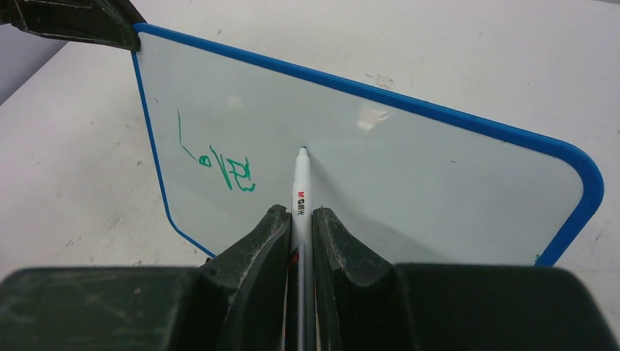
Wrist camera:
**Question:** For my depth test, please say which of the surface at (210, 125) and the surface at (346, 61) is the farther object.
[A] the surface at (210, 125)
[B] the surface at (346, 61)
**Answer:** B

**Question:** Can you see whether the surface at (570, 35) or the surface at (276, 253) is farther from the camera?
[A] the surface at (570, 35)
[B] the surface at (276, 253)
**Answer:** A

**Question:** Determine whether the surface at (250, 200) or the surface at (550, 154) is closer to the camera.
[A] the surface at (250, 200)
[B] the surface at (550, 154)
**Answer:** B

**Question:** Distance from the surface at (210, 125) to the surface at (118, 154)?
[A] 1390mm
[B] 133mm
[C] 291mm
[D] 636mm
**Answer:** C

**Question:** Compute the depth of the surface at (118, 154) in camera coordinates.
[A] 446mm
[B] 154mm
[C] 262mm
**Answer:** A

